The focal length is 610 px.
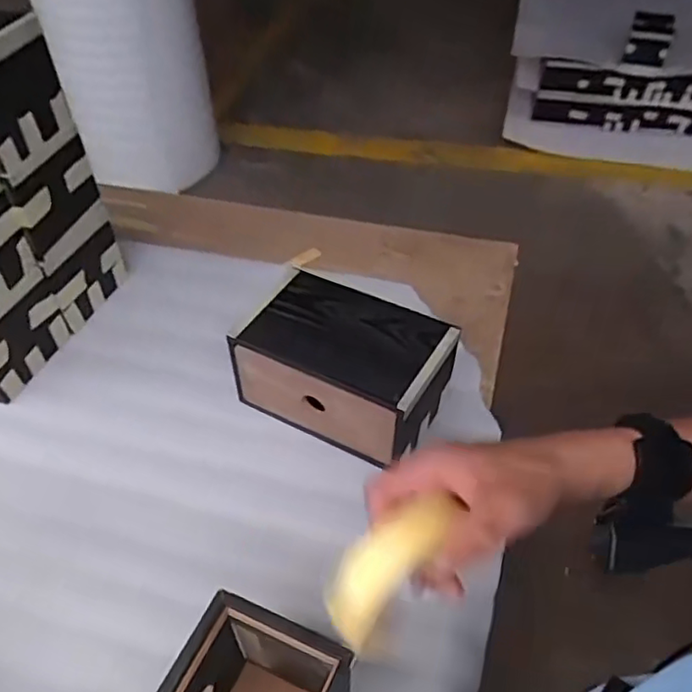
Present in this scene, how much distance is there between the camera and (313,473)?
2.123 feet

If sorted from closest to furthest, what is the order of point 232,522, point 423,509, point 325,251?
point 423,509 → point 232,522 → point 325,251

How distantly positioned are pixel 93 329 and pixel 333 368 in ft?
1.222

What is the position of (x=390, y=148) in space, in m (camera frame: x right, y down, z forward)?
(0.144, -0.644, 2.165)

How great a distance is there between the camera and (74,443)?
2.194 feet

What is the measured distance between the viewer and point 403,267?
0.973m

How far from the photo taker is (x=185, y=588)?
1.820 ft

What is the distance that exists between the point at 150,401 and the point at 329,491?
24.8 centimetres

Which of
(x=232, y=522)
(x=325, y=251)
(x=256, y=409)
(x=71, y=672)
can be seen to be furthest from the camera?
(x=325, y=251)

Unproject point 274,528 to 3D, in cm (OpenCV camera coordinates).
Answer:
(-7.5, 19.1, 60.6)

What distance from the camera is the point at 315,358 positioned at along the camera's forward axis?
2.064 ft

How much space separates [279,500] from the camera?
628mm

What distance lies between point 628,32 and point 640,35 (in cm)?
6.1

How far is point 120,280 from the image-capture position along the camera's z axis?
86.9 cm

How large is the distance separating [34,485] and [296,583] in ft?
1.000

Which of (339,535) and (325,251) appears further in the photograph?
(325,251)

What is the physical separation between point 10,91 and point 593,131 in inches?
79.53

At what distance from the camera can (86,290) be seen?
81.2 cm

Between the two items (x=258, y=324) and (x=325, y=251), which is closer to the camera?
(x=258, y=324)

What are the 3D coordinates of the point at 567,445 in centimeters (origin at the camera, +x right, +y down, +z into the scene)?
(13.3, 6.3, 37.0)

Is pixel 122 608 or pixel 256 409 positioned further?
pixel 256 409

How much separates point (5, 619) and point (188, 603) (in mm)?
169

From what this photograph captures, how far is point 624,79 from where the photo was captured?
211.1 cm
